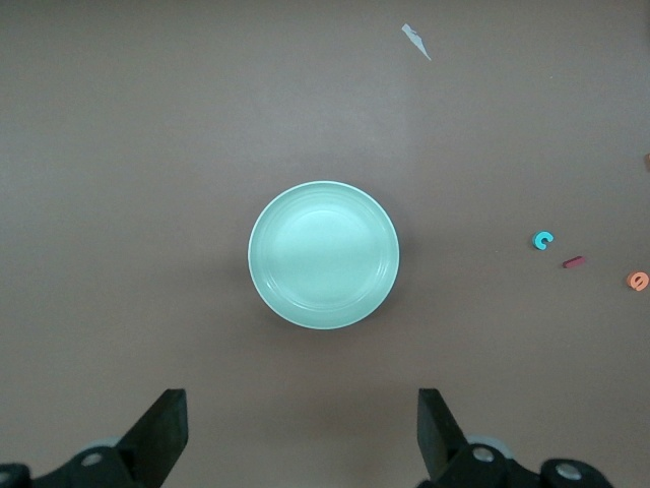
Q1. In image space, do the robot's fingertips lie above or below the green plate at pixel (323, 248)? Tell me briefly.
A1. The robot's fingertips appear below the green plate at pixel (323, 248) in the 2D image.

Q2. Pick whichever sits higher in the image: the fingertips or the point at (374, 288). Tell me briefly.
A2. In the image, the point at (374, 288) appears higher than the fingertips.

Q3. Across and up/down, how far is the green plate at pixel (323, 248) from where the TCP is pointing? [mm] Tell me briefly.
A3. Move 3 millimetres to the right and 29 millimetres up.

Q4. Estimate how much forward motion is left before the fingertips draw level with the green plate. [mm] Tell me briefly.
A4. Around 379 millimetres forward.

